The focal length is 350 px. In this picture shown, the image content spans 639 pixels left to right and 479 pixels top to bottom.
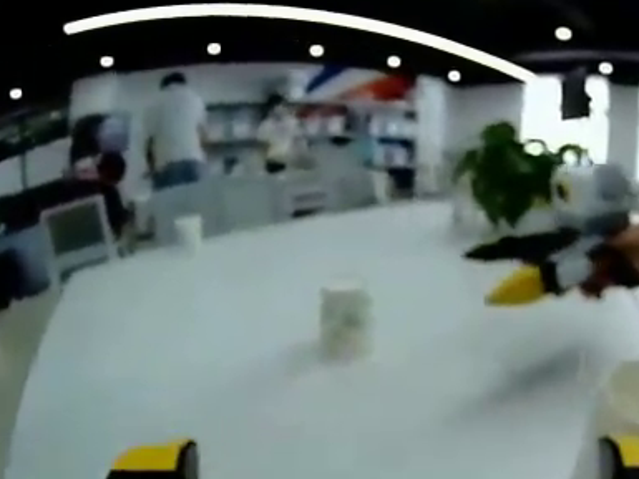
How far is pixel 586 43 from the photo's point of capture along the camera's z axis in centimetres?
316.2

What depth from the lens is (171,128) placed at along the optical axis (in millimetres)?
2166

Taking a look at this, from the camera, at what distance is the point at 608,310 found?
413 mm

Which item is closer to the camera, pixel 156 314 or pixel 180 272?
pixel 156 314

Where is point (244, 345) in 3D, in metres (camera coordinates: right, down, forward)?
(-0.098, 0.131, 0.429)

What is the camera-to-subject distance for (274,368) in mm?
375

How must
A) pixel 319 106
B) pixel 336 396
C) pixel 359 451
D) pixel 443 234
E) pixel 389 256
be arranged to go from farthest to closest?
pixel 319 106, pixel 443 234, pixel 389 256, pixel 336 396, pixel 359 451

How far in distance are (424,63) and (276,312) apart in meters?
6.485

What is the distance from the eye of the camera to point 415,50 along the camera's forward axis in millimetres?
5567

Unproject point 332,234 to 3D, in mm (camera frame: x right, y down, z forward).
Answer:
(36, -13, 954)

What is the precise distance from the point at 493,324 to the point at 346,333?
209 millimetres

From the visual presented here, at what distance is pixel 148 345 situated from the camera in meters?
0.443

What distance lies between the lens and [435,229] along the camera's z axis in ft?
3.103

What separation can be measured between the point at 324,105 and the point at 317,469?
562.1 cm

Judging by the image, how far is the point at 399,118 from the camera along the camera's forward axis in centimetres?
582.0

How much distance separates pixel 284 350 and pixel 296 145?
4089 mm

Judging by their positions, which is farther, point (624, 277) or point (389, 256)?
point (389, 256)

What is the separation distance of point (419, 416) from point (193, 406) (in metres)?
0.226

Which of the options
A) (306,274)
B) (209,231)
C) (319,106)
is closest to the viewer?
(306,274)

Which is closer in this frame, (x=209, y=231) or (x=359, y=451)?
(x=359, y=451)

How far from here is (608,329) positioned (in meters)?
0.364

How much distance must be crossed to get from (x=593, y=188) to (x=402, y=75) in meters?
6.304

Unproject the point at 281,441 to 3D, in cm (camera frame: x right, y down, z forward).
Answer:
(-3.9, 16.9, 26.6)
